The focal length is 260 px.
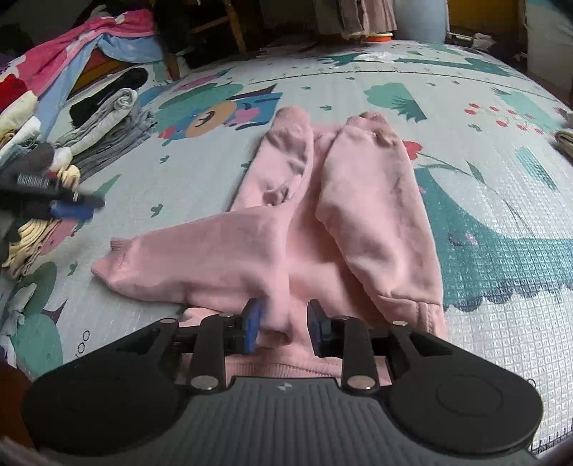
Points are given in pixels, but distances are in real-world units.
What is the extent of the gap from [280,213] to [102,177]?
487 millimetres

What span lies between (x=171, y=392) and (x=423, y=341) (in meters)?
0.076

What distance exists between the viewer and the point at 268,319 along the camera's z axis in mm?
166

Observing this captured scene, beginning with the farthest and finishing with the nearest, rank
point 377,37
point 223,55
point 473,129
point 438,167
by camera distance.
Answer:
point 223,55 → point 377,37 → point 473,129 → point 438,167

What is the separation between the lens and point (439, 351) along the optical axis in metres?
0.069

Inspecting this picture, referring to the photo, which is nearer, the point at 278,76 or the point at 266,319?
the point at 266,319

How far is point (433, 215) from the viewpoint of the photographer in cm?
23.3

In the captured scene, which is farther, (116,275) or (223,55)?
(223,55)

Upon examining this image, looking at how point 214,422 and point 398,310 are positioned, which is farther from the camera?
point 398,310

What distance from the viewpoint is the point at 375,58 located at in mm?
655

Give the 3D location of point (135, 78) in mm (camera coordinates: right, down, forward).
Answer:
(-330, -371, 452)

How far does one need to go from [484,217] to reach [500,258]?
5.2 cm

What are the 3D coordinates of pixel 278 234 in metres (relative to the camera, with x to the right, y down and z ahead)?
(-0.003, -0.006, 0.205)

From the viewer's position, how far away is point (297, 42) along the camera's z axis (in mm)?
928

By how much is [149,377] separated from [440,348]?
8.4cm

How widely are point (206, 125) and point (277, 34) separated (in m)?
1.060

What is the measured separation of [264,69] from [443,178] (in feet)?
2.446

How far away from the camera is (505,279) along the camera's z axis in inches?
6.69

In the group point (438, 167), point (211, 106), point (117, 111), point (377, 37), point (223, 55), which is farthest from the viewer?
point (223, 55)

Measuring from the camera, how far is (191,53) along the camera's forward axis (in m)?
1.144

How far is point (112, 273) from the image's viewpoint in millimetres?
241

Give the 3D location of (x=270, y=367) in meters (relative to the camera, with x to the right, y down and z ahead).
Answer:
(-0.008, 0.087, 0.172)

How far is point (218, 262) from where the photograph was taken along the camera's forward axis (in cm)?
20.9
